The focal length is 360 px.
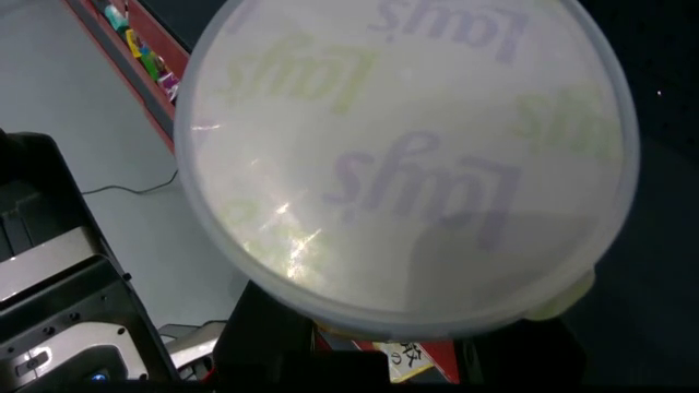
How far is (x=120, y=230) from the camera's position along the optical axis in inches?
53.22

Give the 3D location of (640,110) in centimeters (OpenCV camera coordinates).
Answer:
(29.7, -8.8, 35.9)

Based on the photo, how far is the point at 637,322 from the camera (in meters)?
0.255

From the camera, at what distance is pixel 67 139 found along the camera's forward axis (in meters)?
1.469

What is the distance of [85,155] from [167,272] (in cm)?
62.6

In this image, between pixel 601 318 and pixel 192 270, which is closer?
pixel 601 318

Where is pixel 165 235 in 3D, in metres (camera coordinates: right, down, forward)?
(-0.676, 0.141, 1.337)

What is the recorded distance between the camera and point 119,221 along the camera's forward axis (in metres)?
1.369

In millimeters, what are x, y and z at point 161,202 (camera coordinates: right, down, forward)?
(-725, 19, 1399)

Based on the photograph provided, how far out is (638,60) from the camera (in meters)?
0.338

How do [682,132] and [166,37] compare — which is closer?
[682,132]

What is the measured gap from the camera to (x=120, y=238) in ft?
4.393

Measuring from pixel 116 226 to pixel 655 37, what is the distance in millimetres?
1574

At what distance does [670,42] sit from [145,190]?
153.5 centimetres

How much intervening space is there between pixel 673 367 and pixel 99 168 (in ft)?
5.574

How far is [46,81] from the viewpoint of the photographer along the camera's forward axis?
158.6 cm

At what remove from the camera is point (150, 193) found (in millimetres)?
1416

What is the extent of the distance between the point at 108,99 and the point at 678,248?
1.867 metres

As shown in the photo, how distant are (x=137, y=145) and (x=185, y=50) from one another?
1.223m

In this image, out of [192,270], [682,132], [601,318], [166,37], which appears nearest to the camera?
[601,318]

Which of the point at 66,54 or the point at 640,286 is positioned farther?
the point at 66,54

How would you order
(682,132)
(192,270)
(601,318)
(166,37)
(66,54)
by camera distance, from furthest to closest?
(66,54), (192,270), (166,37), (682,132), (601,318)

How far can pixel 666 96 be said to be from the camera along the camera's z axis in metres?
0.337
